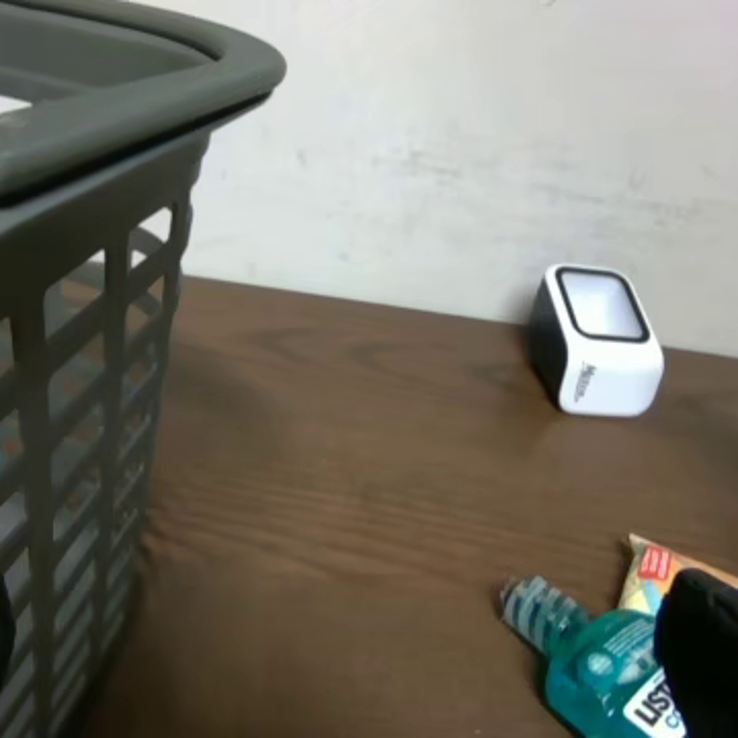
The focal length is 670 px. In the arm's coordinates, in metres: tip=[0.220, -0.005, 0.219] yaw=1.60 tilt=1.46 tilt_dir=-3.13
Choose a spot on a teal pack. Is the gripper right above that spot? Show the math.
Teal pack: pixel (601, 675)
Going straight down, the gripper lands: below the picture
Gap right in the picture ≈ 0.160 m
Gap up in the picture ≈ 0.122 m
Picture right, in the arm's axes = (cos(yaw), sin(yaw)) = (cos(1.60), sin(1.60)) = (-0.029, 1.000)
Picture up, in the arm's axes = (-sin(yaw), cos(yaw)) = (-1.000, -0.029)
Move = gap right · picture right + gap up · picture up = 0.160 · (-0.029, 1.000) + 0.122 · (-1.000, -0.029) = (-0.127, 0.156) m
Target = tip + move = (0.220, -0.005) + (-0.127, 0.156) = (0.093, 0.151) m
Distance to move = √((-0.127)² + 0.156²) = 0.201 m
Lined up (within 0.02 m)? 0.201 ≥ 0.02, so no
